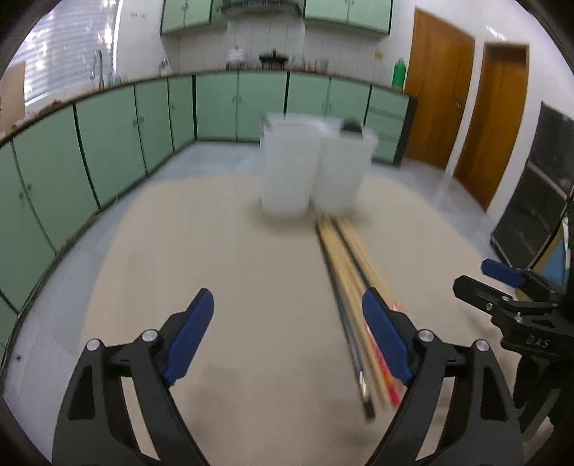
I want to know how far the white utensil holder seen at (316, 172) is from the camera. Use meters.

I'd say 0.278 metres.

depth of the beige table seen at (215, 251)
Use meters.

About 0.250 metres from the camera.

Depth-wise, how much farther is point (153, 181) than point (363, 202) in meters?

By about 1.019 metres.

Do you think point (209, 227) or point (257, 122) is closer to the camera?

Point (209, 227), it seems.

which is deeper point (449, 227) or point (413, 95)

Point (413, 95) is deeper.

Please tell me the depth of point (173, 159) as seen from the camera. Use meters.

Looks like 1.712 metres.

what is distance between the white utensil holder seen at (316, 172) and the beige table seen at (215, 251)
Use meters.

I'd say 0.161 metres.

